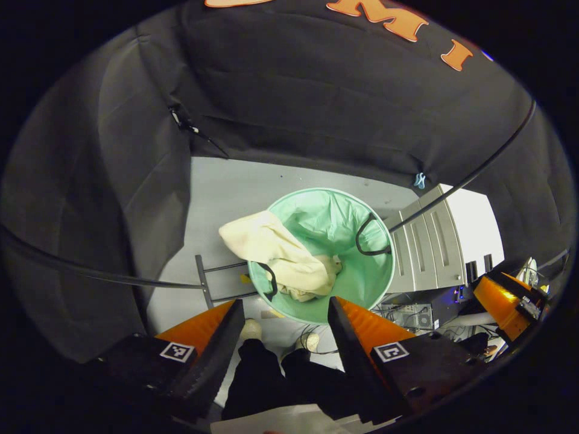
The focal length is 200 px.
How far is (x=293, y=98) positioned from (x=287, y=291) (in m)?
0.899

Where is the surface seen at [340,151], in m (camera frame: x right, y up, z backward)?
(0.279, 0.405, -0.970)

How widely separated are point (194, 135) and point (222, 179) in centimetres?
34.7

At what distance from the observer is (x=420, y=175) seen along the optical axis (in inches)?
42.51

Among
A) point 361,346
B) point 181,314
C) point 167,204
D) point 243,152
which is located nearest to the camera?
point 361,346

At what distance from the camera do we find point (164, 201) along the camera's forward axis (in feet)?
2.583

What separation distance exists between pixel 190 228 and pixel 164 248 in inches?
7.50

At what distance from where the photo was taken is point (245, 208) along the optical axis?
101.8 cm

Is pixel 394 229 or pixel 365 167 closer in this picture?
pixel 394 229

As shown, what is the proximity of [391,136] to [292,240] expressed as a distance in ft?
2.530

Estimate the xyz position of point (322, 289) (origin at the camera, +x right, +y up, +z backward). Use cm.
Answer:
(13.2, -32.5, -71.0)

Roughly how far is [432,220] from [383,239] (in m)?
0.257

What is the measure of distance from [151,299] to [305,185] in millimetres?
1124

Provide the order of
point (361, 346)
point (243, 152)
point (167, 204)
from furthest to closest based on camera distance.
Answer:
point (243, 152) → point (167, 204) → point (361, 346)

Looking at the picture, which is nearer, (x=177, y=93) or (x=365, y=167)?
(x=177, y=93)

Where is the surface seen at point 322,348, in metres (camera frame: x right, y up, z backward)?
(0.158, -0.693, -0.692)

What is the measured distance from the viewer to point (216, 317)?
10.5 cm

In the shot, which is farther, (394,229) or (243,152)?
(243,152)

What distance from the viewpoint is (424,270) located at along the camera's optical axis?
0.557 meters

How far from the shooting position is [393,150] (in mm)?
895

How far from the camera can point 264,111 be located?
74.3 cm

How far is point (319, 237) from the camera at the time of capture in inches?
29.96

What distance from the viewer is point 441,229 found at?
0.504 meters
